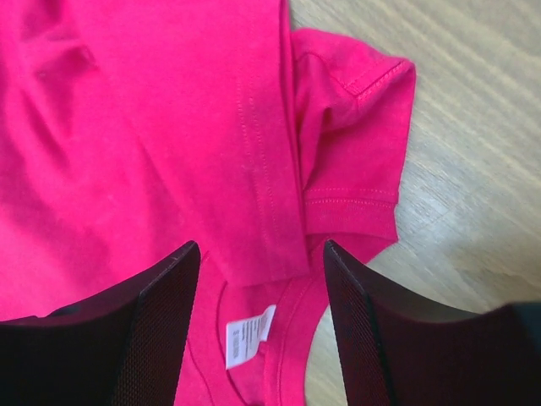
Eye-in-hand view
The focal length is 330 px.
estimated depth of the white tag at (247,334):
7.4 inches
dist the spot at (251,291) to the white tag at (247,334):
1.1 inches
the spot at (467,293) observed depth:
7.3 inches
the short sleeve at (355,152) distance to camera:
7.1 inches
depth reading for the spot at (323,227):
7.5 inches
distance from camera to the spot at (510,82):
6.5 inches
